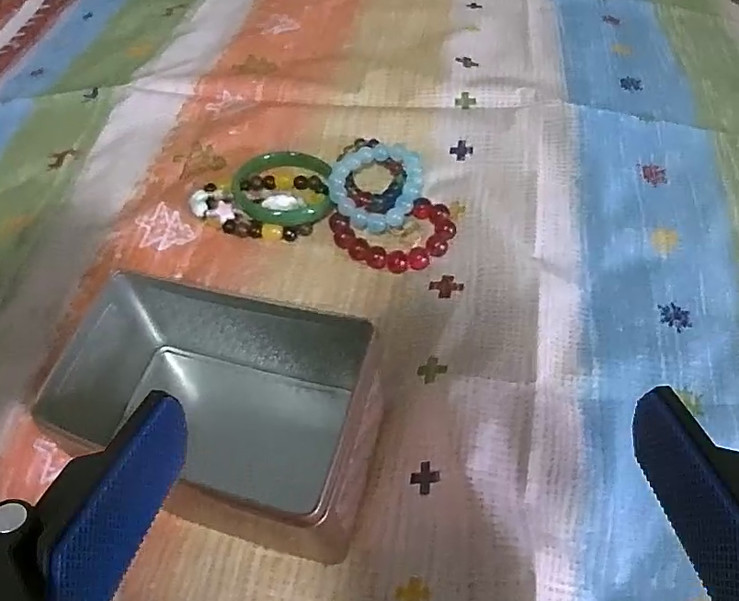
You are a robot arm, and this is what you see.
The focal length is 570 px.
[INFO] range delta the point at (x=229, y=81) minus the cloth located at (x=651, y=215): 11.5 cm
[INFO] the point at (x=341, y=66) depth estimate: 45.6 cm
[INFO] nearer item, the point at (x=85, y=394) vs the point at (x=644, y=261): the point at (x=85, y=394)
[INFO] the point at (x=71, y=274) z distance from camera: 34.2 cm
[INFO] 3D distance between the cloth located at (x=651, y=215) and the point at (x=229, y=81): 35.8 cm
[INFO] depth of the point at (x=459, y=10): 49.6 cm
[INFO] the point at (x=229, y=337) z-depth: 28.3 cm
